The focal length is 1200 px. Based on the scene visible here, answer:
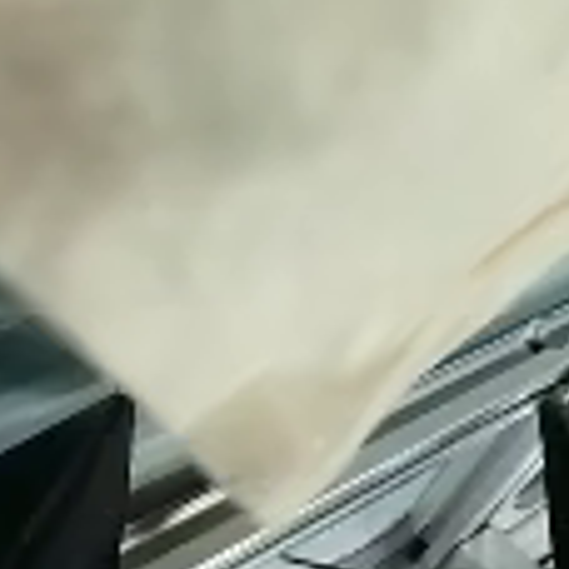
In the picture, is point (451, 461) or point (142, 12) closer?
point (142, 12)

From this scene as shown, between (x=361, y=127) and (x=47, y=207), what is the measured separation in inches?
1.95

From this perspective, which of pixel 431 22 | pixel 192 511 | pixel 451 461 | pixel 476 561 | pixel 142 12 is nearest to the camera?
pixel 142 12

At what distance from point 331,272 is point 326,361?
1.20 inches

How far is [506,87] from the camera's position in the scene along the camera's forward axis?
186 mm

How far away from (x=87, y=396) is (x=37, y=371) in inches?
0.69

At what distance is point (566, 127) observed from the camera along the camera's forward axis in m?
0.211

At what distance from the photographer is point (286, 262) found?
0.185 m

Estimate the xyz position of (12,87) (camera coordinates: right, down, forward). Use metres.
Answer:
(-0.028, -0.020, 0.123)

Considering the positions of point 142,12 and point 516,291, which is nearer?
point 142,12

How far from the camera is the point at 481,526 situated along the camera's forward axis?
39.0 centimetres

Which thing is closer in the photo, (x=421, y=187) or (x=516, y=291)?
(x=421, y=187)

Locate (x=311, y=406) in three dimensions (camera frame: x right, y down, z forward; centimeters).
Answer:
(0.5, 2.4, 23.6)

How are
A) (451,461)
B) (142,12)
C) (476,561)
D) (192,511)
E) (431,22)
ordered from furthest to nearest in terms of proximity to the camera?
(476,561)
(451,461)
(192,511)
(431,22)
(142,12)

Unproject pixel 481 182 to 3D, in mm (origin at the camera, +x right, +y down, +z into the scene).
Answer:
(34, -18, 208)

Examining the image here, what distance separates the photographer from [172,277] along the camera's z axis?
0.551ft

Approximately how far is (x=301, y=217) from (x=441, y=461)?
0.489 ft

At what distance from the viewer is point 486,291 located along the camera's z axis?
24.2cm

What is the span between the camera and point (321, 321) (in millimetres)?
210

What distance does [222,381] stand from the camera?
0.203 m

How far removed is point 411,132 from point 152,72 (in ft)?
0.185

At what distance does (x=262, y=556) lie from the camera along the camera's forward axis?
27.6cm

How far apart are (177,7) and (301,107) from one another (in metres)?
0.032
